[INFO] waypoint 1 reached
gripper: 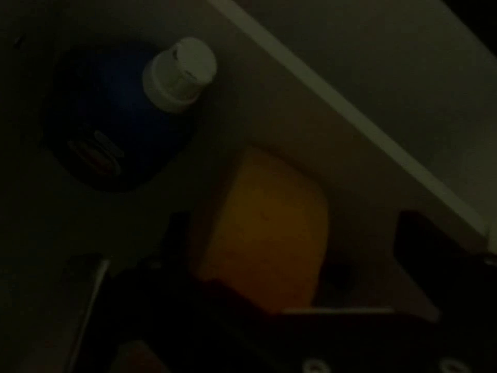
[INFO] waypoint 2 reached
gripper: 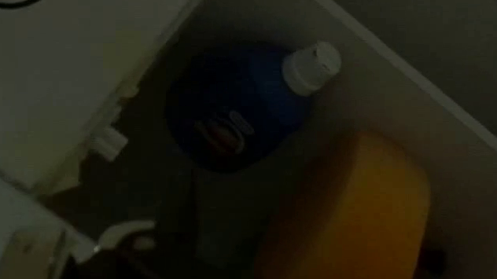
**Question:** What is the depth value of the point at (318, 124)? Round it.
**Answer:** ~35 cm

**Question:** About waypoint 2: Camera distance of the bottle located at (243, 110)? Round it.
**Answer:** ~33 cm

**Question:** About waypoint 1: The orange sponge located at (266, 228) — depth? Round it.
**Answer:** ~17 cm

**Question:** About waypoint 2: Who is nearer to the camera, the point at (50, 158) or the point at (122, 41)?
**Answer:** the point at (50, 158)

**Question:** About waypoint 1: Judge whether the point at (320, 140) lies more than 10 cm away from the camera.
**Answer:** yes

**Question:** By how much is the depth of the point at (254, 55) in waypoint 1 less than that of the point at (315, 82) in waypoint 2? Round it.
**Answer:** 16 cm

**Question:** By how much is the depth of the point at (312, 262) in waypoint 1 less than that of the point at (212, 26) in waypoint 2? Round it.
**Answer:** 16 cm

